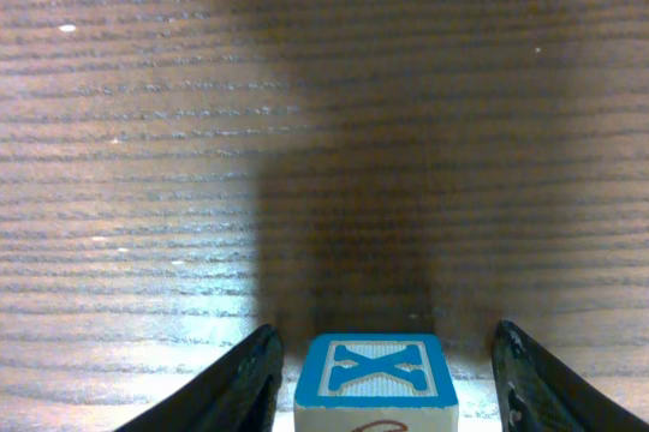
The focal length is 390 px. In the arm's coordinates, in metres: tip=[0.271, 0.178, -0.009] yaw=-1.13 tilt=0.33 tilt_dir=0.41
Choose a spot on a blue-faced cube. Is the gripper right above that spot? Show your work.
Blue-faced cube: at (374, 388)
Where the gripper would land: (379, 357)
Error right in the picture ≈ -0.001 m
Error up in the picture ≈ 0.004 m
Picture right, in the arm's axes = (cos(yaw), sin(yaw)) = (cos(-1.13), sin(-1.13)) = (0.427, -0.904)
Picture up, in the arm's axes = (-sin(yaw), cos(yaw)) = (0.904, 0.427)
Move = error right * picture right + error up * picture up = -0.001 * (0.427, -0.904) + 0.004 * (0.904, 0.427) = (0.003, 0.003) m
New position = tip + move = (0.271, 0.178) + (0.003, 0.003) = (0.274, 0.181) m
Length of the move = sqrt(0.003^2 + 0.003^2) = 0.004 m
Lined up (within 0.02 m)? 0.004 < 0.02, so yes
